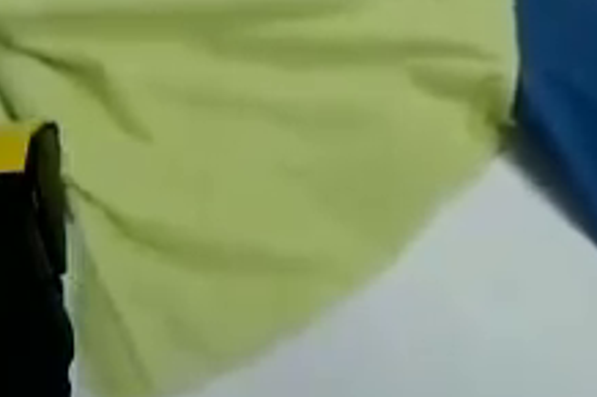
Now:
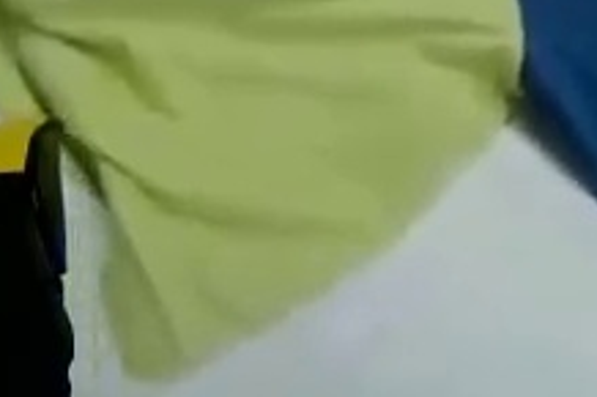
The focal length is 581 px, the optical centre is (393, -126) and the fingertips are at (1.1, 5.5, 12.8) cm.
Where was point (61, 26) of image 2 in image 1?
[37, 43]
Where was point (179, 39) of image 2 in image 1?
[157, 59]
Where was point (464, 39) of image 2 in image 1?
[456, 64]
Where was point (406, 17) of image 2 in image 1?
[396, 39]
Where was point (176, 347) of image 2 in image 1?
[147, 381]
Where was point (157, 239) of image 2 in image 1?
[126, 272]
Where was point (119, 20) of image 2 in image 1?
[95, 38]
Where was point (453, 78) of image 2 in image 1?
[443, 106]
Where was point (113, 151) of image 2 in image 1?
[82, 179]
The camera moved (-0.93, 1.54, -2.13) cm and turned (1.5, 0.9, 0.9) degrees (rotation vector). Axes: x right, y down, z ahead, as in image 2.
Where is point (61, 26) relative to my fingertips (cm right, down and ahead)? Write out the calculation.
Same point in image 1: (37, 43)
Lens distortion: too large to triangulate
Depth by eye ≈ 26.0 cm
Right of the camera ≈ -17.3 cm
Down from the camera ≈ 7.9 cm
Offset = (right, down, depth) - fingertips = (-17.3, 7.9, 26.0) - (1.1, 5.5, 12.8) = (-18.4, 2.4, 13.2) cm
Would the fingertips close on that exact spot? no
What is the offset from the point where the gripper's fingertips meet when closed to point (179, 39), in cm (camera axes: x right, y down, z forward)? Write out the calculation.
Same point in image 1: (157, 59)
Lens distortion: too large to triangulate
Depth by eye ≈ 28.5 cm
Right of the camera ≈ -11.3 cm
Down from the camera ≈ 8.8 cm
Offset = (right, down, depth) - fingertips = (-11.3, 8.8, 28.5) - (1.1, 5.5, 12.8) = (-12.4, 3.3, 15.7) cm
Would the fingertips close on that exact spot? no
